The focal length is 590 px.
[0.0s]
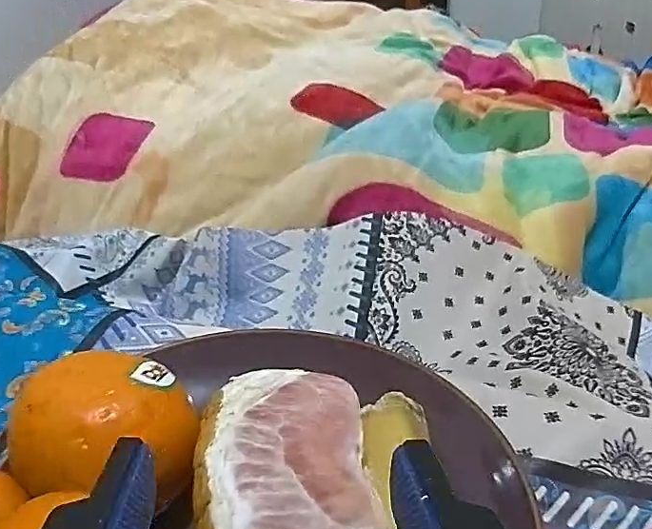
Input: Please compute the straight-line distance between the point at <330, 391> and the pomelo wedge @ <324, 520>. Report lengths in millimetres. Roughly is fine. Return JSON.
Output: {"result_mm": 54}
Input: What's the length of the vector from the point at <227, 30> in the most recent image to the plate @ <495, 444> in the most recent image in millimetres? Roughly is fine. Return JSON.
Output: {"result_mm": 663}
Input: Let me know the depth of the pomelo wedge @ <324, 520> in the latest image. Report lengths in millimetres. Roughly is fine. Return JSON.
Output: {"result_mm": 133}
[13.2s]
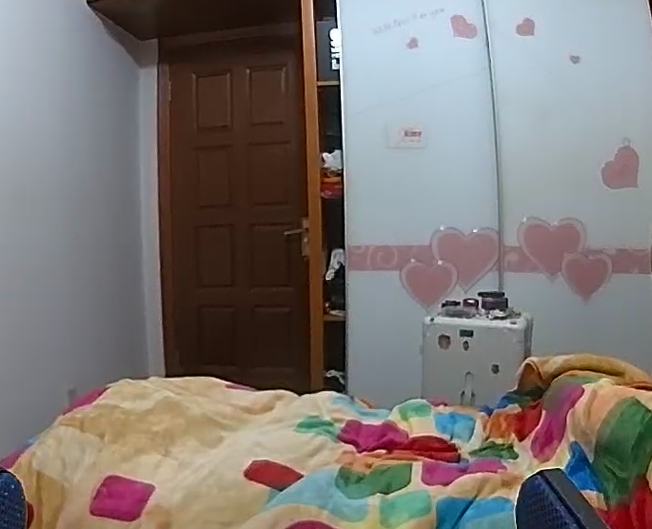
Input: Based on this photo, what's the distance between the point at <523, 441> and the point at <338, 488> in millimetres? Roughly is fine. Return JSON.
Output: {"result_mm": 501}
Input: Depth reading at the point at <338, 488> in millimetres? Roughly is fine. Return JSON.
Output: {"result_mm": 820}
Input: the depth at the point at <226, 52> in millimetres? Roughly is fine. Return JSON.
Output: {"result_mm": 2972}
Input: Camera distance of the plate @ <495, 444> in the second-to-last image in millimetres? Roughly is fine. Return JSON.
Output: {"result_mm": 201}
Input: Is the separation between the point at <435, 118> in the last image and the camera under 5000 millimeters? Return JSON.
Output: {"result": true}
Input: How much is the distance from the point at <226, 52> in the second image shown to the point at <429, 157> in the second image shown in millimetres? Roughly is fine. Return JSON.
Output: {"result_mm": 1354}
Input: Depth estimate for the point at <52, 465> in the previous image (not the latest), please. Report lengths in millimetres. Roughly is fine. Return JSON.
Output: {"result_mm": 154}
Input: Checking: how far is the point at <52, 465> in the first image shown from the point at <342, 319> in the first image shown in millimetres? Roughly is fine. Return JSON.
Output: {"result_mm": 218}
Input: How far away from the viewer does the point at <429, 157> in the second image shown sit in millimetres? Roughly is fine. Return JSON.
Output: {"result_mm": 2281}
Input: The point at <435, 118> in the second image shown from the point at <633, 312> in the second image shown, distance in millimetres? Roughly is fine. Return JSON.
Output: {"result_mm": 1110}
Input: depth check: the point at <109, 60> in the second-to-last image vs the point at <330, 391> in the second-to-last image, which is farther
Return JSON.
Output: {"result": "point at <109, 60> in the second-to-last image"}
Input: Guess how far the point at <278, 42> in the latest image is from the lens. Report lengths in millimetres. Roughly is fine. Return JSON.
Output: {"result_mm": 2926}
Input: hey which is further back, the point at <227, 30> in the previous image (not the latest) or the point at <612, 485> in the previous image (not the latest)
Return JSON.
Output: {"result": "point at <227, 30> in the previous image (not the latest)"}
